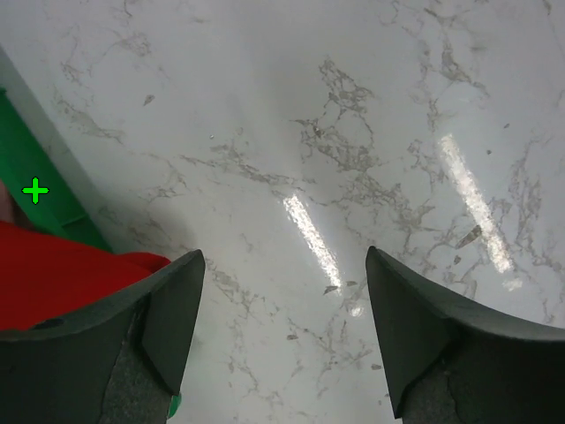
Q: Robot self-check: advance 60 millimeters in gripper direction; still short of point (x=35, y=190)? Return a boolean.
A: True
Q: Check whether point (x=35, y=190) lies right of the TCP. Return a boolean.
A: False
